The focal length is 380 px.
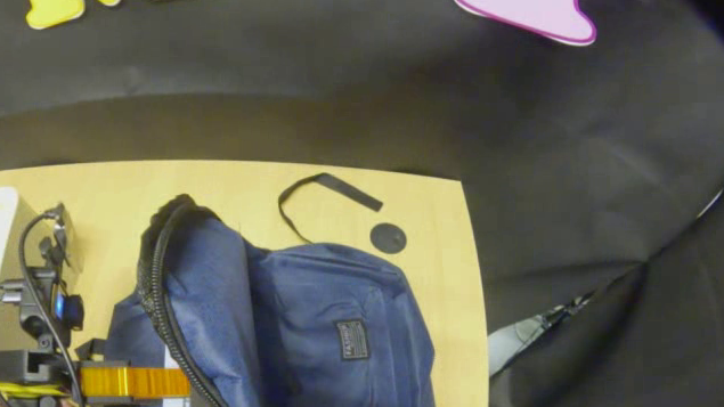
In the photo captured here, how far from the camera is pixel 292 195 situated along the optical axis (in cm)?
59.2

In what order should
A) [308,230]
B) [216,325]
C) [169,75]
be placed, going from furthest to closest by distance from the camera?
[308,230] → [169,75] → [216,325]

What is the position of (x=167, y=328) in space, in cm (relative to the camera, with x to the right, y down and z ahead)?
(-7.7, 5.5, 12.2)

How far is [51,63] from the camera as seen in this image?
386mm

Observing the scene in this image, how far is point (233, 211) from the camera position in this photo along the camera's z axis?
55.4 centimetres

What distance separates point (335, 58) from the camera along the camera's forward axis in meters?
0.432

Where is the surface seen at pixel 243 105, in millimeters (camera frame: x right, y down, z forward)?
(-161, -170, 504)

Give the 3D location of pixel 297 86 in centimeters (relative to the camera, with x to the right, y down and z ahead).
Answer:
(-7.6, -18.4, 47.3)

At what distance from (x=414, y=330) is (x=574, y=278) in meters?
0.616

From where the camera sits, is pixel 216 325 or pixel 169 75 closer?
pixel 216 325

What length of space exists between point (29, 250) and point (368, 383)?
0.468 m

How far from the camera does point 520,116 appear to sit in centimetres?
48.8

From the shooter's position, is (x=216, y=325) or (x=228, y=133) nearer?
(x=216, y=325)

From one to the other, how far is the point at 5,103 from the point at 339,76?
60.5 centimetres

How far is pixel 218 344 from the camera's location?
0.411ft

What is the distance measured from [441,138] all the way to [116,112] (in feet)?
1.692

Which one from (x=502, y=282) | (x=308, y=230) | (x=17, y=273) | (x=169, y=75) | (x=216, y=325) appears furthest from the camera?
(x=502, y=282)

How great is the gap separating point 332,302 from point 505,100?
0.388 metres

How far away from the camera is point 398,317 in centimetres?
42.9

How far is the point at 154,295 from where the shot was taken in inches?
4.94

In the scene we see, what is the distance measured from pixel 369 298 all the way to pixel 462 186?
32.0 cm

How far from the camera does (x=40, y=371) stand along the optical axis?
15.4 centimetres
